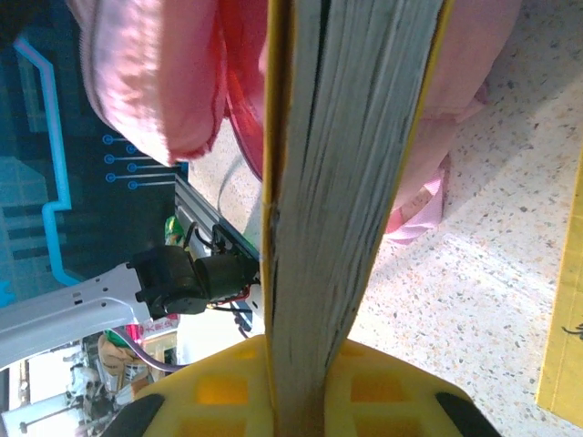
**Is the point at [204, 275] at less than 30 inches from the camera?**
yes

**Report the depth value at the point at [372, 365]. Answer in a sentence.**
The point at [372, 365] sits about 2.9 inches away.

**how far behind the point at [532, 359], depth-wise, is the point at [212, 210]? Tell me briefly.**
15.2 inches farther.

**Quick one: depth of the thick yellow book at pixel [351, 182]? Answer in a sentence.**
I'd say 2.2 inches.

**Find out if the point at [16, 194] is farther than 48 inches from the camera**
no

